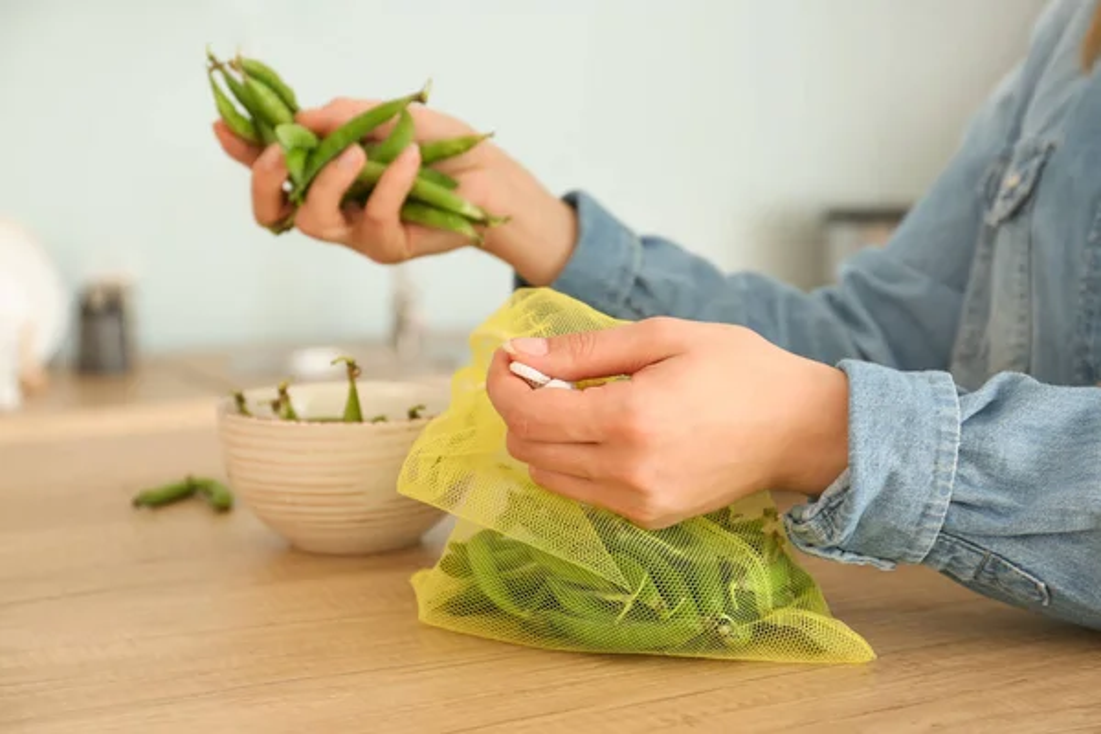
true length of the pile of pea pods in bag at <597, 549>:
20.2 cm
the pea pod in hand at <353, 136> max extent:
9.4 cm
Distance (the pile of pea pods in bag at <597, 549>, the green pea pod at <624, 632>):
3.4 cm
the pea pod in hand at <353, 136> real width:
1.2 cm
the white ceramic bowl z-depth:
95.3 cm
